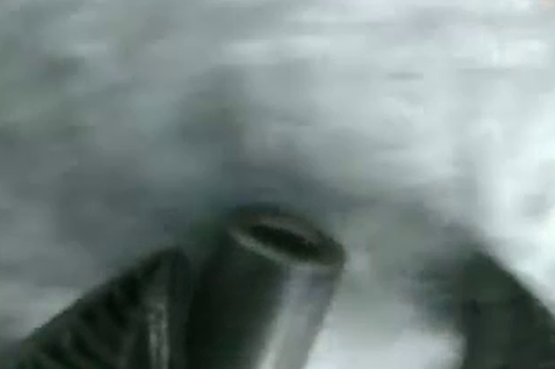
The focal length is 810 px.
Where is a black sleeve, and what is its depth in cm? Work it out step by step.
Position in the image: (251, 341)
Opposite edges: (187, 321), (303, 367)
Size in pixels = √((303 − 187)² + (367 − 321)²) = 125 px
Real size ≈ 1.7 cm
Distance from the camera = focal length × real size ÷ size in pixels = 810 × 1.7 ÷ 125 = 11.0 cm
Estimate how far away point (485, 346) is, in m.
0.106
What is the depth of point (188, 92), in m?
0.113
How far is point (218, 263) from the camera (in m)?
0.114
